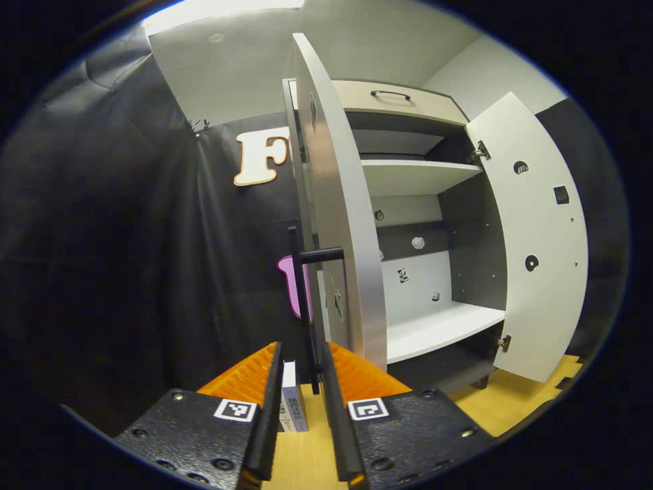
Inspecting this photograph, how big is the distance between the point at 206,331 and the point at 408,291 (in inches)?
26.61

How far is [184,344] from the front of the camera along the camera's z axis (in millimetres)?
463

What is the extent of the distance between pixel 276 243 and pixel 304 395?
61.5cm

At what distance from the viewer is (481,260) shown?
503mm

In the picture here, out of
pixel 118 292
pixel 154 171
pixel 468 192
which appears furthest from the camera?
pixel 468 192

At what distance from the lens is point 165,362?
353 mm

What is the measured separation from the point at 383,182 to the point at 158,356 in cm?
73.3

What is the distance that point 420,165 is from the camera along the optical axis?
40.0 centimetres

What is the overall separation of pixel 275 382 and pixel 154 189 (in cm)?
58.6

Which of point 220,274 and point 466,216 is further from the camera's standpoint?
point 220,274

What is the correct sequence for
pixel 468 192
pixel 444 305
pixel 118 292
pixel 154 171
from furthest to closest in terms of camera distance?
1. pixel 444 305
2. pixel 468 192
3. pixel 154 171
4. pixel 118 292

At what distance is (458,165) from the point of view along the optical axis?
1.361ft

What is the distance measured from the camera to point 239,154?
0.737m

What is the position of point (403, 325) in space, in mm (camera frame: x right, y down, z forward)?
(218, 250, 542)

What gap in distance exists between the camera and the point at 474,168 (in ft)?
1.381

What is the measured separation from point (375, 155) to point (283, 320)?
71.1 centimetres

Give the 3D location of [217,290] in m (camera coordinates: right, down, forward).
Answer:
(-0.379, 0.181, 0.678)

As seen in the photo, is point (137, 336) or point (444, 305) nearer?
point (137, 336)

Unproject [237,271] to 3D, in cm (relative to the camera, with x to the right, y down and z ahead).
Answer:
(-30.4, 10.3, 69.8)

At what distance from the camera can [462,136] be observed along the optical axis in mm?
441

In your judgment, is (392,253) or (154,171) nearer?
(154,171)

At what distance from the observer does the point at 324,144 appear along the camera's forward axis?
0.150 metres
